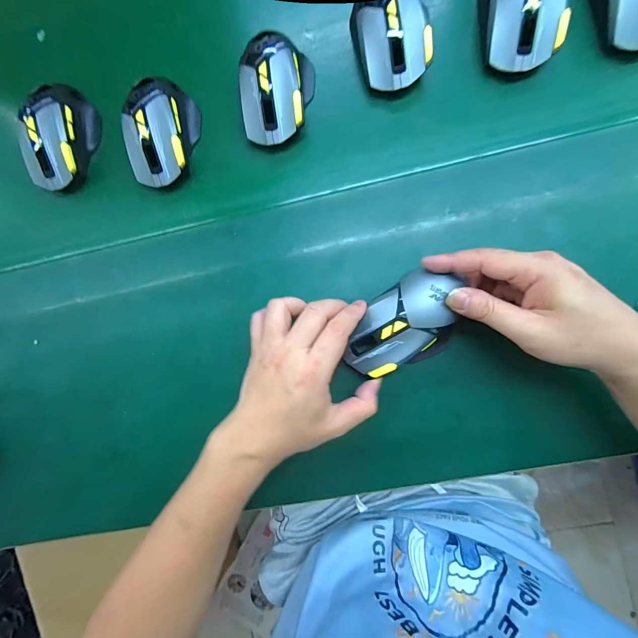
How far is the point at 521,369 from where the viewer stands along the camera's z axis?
296 millimetres

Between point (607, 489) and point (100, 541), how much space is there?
125.6 cm

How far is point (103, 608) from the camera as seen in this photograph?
251mm

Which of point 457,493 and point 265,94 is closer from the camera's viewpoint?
point 265,94

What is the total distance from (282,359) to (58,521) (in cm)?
33.0

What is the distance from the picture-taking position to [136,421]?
0.343m

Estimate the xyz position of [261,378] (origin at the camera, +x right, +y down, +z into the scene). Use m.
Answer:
(-0.048, 0.049, 0.261)

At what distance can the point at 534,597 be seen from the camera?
0.735 ft

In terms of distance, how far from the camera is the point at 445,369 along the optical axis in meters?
0.305

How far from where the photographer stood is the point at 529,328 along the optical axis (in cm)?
22.9

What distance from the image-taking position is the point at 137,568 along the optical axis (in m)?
0.255

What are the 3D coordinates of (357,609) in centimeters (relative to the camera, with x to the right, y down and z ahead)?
(3.4, 25.4, 27.3)

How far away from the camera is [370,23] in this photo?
293 mm

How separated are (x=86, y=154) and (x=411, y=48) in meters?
0.352

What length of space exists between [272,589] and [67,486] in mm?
272

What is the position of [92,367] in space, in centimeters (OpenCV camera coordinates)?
(-24.4, 5.2, 33.6)

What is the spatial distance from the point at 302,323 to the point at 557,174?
0.281m

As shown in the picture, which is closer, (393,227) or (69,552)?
(393,227)

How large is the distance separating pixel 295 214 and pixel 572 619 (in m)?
0.384

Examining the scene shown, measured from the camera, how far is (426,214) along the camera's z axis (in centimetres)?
30.4

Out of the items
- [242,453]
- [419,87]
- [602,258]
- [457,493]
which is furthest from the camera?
[457,493]

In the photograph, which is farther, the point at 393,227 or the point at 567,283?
the point at 393,227

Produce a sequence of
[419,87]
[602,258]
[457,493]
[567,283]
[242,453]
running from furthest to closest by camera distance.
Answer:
[457,493]
[419,87]
[602,258]
[242,453]
[567,283]
